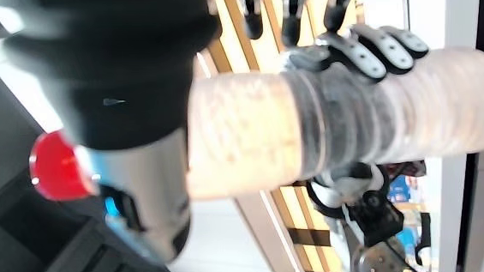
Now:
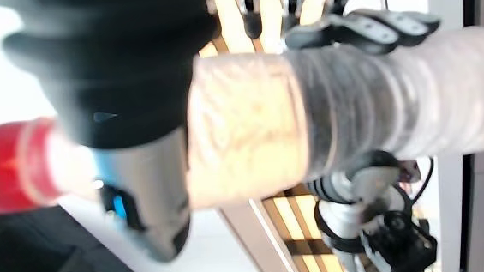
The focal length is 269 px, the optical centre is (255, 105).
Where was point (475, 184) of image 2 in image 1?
[478, 181]
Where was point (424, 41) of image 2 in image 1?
moved
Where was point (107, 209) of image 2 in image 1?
moved
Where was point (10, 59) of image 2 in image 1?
on the gripper
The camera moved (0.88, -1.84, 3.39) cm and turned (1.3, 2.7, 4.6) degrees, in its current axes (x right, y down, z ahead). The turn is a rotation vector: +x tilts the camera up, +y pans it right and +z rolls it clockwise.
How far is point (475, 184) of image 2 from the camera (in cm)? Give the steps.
Match in image 1: (478, 181)
Lens distortion: small
Corrected for the turn = (478, 181) rotated by (-1.3, -2.7, -4.6) degrees = (464, 168)
Disparity in y = 168 - 184 = -16 px
Pixels from centre = 168 - 105 = 63 px
Depth = (focal length * move down - pixels from centre * move ahead) / disparity = (269 * (-1.84) - 63 * 3.39) / (-16) = (-494.96 - 213.57) / (-16) = -708.53 / (-16) = 44.3 cm
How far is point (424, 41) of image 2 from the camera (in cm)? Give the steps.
Match in image 1: it moved, so can't triangulate
Estimated depth: about 13.7 cm
